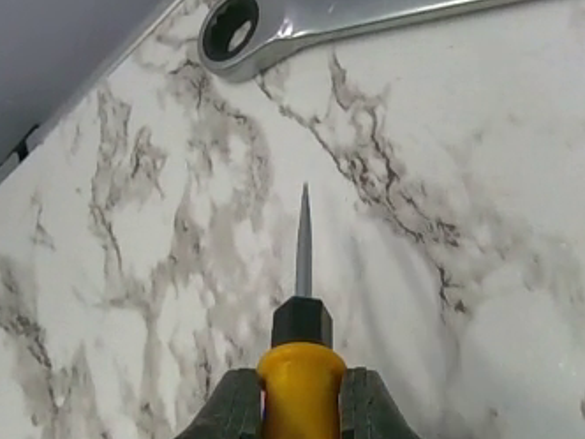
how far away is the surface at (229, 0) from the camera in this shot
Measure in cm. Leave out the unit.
25.8
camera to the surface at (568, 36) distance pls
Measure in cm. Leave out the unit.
18.5
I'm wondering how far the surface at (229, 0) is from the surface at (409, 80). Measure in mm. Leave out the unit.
82
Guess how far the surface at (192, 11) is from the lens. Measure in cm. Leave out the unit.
28.7
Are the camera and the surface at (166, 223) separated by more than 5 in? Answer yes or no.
Yes.
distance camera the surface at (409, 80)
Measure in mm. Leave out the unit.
211
